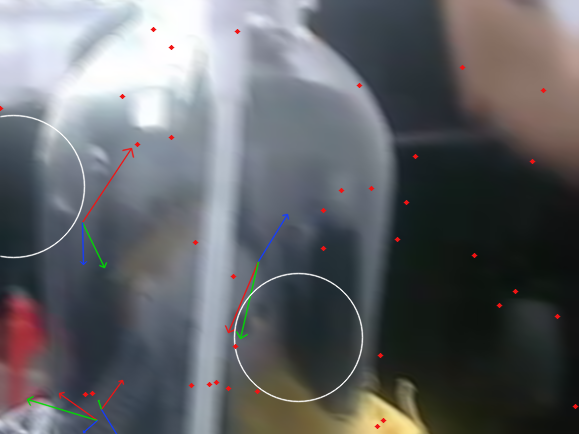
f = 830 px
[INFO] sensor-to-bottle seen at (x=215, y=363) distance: 0.099 m
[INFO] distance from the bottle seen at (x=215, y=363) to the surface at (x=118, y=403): 0.014 m
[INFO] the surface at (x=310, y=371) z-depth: 0.104 m
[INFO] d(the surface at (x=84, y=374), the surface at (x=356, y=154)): 0.043 m
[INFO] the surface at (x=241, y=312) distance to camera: 0.099 m
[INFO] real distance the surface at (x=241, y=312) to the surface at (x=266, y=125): 0.022 m
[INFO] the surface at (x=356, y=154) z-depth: 0.100 m
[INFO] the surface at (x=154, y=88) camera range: 0.096 m
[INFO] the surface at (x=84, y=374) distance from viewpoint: 0.102 m
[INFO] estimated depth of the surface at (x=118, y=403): 0.102 m
